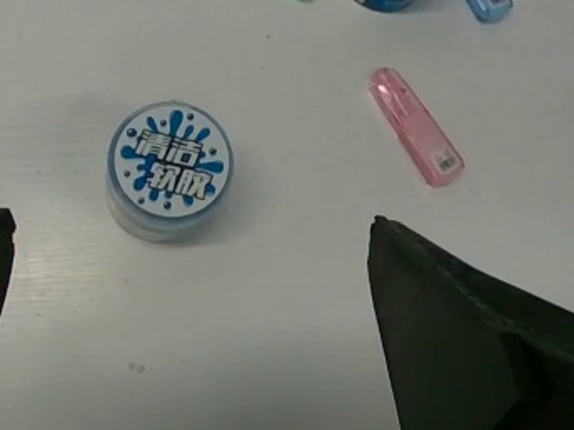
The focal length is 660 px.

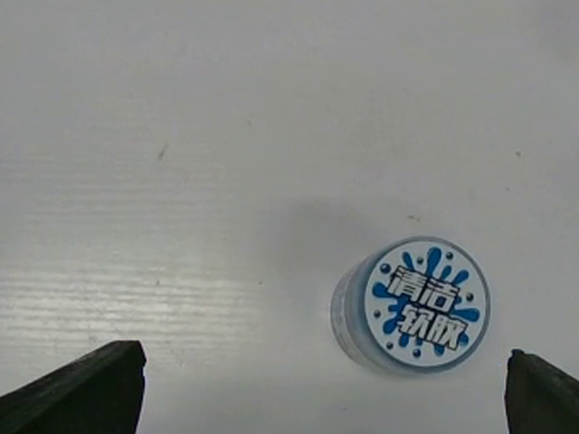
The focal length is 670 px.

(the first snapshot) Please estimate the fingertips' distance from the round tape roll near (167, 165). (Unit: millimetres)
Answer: 181 millimetres
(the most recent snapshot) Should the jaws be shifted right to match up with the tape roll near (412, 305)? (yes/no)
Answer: yes
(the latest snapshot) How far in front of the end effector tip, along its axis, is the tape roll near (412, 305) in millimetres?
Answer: 105 millimetres
